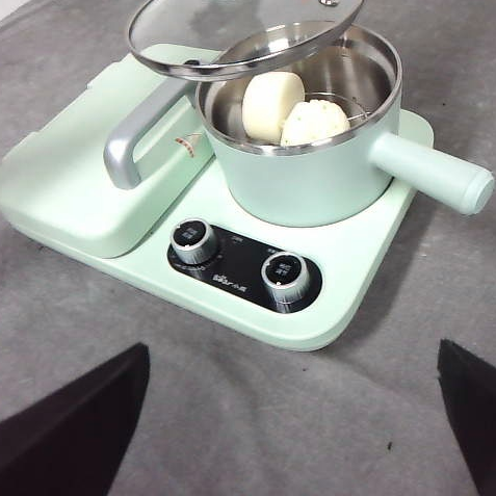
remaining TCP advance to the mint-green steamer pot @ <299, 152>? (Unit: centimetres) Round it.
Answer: 21 centimetres
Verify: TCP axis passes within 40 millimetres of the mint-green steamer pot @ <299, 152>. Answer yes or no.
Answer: yes
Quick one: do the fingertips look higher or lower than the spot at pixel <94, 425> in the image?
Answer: higher
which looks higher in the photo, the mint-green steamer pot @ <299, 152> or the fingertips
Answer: the mint-green steamer pot @ <299, 152>
